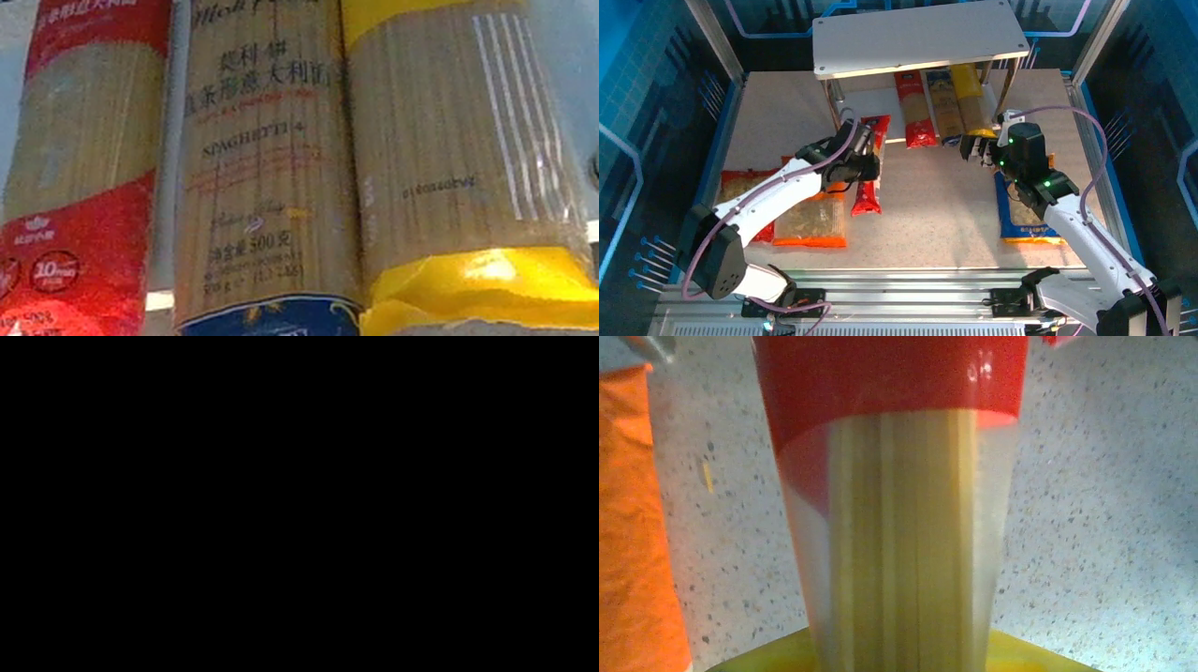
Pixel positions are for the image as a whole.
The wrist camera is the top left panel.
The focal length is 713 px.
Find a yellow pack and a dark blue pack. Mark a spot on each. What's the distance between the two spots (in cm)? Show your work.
Yellow pack: at (450, 99), depth: about 28.1 cm
Dark blue pack: at (263, 155), depth: about 29.5 cm
Offset across the image: about 7.6 cm
Depth offset = 29.5 - 28.1 = 1.4 cm
Total distance = sqrt(offset across the image^2 + depth offset^2) = sqrt(7.6^2 + 1.4^2) = 7.7 cm
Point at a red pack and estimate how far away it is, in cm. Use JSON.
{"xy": [80, 171], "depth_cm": 32.3}
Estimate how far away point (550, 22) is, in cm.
32.1
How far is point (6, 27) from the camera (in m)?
0.58
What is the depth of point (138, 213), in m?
0.31
